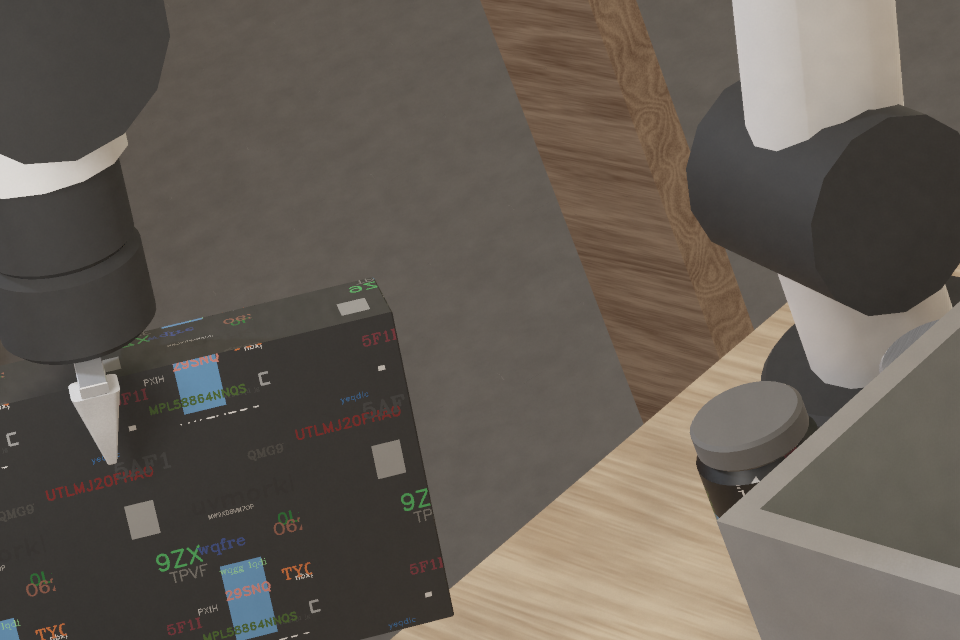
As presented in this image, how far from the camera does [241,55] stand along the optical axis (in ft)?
16.200

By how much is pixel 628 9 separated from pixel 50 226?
1.491 metres

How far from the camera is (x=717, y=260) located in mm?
2948

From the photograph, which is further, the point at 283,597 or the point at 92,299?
the point at 283,597

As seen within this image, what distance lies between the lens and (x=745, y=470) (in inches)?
58.14

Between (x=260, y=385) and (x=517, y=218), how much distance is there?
2.691 m

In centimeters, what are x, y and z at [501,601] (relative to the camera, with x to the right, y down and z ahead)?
(1.2, 15.2, 167.7)

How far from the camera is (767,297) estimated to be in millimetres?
3746

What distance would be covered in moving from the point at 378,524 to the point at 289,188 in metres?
2.991

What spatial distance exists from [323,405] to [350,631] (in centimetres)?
11.9

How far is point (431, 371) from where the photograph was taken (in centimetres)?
387.6

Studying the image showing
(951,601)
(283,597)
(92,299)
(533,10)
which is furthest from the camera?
(533,10)

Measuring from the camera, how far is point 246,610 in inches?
58.90

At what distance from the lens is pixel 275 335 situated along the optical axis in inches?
57.50

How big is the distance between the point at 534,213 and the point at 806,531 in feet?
9.525

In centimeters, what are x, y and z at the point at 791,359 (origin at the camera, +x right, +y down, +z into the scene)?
(17.2, 2.2, 171.5)

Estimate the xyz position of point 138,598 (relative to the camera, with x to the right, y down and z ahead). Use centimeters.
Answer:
(-16.3, 13.3, 148.3)

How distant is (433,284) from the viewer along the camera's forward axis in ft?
13.344

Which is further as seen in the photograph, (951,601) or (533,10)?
(533,10)

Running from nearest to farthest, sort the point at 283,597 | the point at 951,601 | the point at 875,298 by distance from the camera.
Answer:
the point at 951,601 < the point at 283,597 < the point at 875,298

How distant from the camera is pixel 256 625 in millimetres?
1499

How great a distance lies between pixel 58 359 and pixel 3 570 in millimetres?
118
